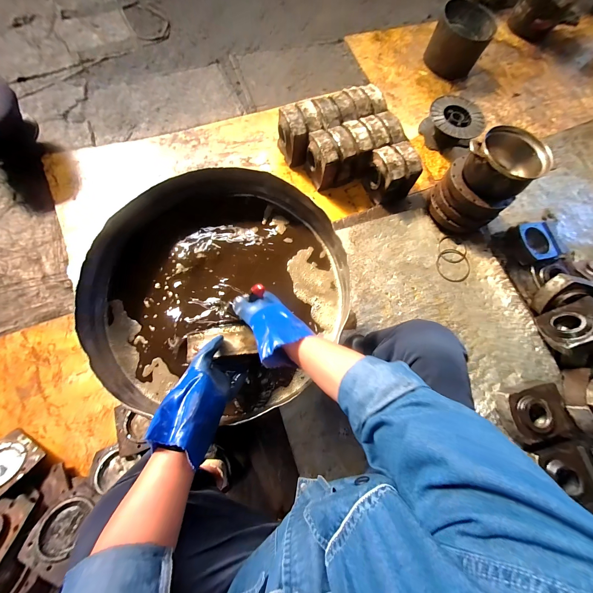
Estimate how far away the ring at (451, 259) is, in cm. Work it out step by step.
Edges: (435, 265), (470, 265)
Actual size: about 14.5 cm
Apparent size = 470 - 435 = 35 px
Focal length: about 250 px
Depth = focal length * actual size / apparent size = 250 * 14.5 / 35 = 103.6 cm
